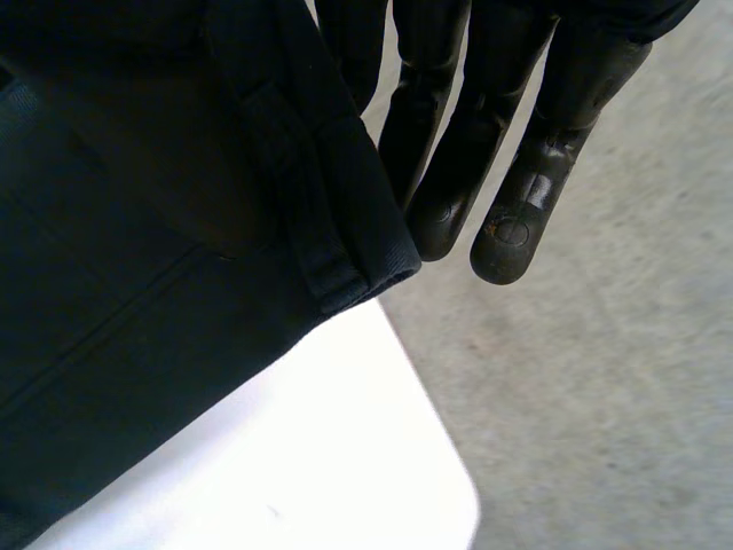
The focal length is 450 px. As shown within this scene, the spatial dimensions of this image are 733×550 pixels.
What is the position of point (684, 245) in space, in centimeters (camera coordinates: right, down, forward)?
(40.6, -3.2, 56.4)

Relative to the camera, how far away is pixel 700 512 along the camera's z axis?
1.961ft

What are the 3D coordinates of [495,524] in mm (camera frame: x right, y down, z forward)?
(216, 412, 730)

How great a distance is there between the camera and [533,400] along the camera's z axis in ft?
2.215

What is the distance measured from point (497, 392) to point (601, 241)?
0.890ft

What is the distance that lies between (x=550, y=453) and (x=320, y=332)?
0.400 meters

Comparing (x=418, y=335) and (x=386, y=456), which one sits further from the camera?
(x=418, y=335)

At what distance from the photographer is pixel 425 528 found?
1.880ft

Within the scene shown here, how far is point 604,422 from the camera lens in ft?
2.083

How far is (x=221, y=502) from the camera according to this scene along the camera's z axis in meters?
0.367

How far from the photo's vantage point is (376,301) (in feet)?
2.472

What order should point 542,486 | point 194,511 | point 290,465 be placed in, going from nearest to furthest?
1. point 194,511
2. point 290,465
3. point 542,486

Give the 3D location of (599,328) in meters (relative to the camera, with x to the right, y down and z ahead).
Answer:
(0.328, 0.079, 0.621)

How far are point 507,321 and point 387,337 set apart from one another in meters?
0.187

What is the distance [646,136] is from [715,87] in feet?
0.273

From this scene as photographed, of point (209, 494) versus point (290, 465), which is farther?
point (290, 465)

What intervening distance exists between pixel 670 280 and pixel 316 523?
1.700 feet

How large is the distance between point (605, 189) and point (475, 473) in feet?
1.574

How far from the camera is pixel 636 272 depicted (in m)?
0.591

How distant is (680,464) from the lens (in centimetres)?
60.0

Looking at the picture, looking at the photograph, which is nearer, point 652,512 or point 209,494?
point 209,494

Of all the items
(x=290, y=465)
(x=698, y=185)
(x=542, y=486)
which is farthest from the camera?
(x=542, y=486)

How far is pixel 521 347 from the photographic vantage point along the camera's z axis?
672 millimetres
